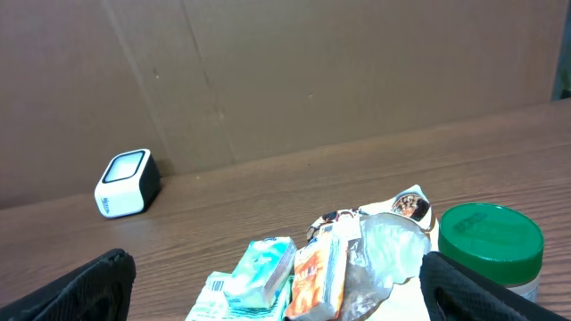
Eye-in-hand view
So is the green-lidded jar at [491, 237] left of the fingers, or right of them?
Right.
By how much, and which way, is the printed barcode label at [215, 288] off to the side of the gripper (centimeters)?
7.4 cm to the left.
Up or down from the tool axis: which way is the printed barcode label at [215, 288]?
Down.
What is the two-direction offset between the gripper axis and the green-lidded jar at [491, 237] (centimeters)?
13.7 cm to the right, 5.4 cm down.
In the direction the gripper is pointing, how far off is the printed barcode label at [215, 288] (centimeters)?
15.5 cm.
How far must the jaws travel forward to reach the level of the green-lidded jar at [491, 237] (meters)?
0.080 m.
